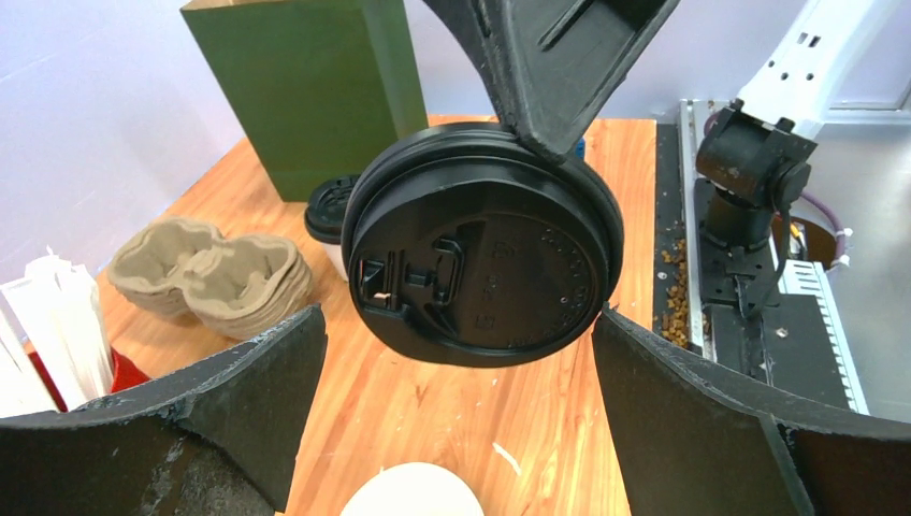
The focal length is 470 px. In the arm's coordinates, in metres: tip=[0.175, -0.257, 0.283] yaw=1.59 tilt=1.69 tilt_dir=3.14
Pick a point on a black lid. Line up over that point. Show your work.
Black lid: pixel (323, 215)
Going straight down, the gripper lands at: (459, 316)
Error right in the picture ≈ -0.161 m
Error up in the picture ≈ 0.262 m
Picture right, in the arm's axes = (cos(yaw), sin(yaw)) = (cos(1.59), sin(1.59)) = (-0.019, 1.000)
Picture up, in the arm's axes = (-sin(yaw), cos(yaw)) = (-1.000, -0.019)
Move = error right × picture right + error up × picture up = -0.161 × (-0.019, 1.000) + 0.262 × (-1.000, -0.019) = (-0.259, -0.166) m
Goal = tip + move = (0.175, -0.257) + (-0.259, -0.166) = (-0.084, -0.423) m
Distance to move = √((-0.259)² + (-0.166)²) = 0.308 m
Already lined up (within 0.02 m)? 0.308 ≥ 0.02, so no
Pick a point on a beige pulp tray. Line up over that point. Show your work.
Beige pulp tray: pixel (239, 280)
Going straight down, the gripper lands at: (459, 316)
Error right in the picture ≈ -0.282 m
Error up in the picture ≈ 0.254 m
Picture right, in the arm's axes = (cos(yaw), sin(yaw)) = (cos(1.59), sin(1.59)) = (-0.019, 1.000)
Picture up, in the arm's axes = (-sin(yaw), cos(yaw)) = (-1.000, -0.019)
Move = error right × picture right + error up × picture up = -0.282 × (-0.019, 1.000) + 0.254 × (-1.000, -0.019) = (-0.249, -0.287) m
Goal = tip + move = (0.175, -0.257) + (-0.249, -0.287) = (-0.074, -0.544) m
Distance to move = √((-0.249)² + (-0.287)²) = 0.380 m
Already lined up (within 0.02 m)? 0.380 ≥ 0.02, so no
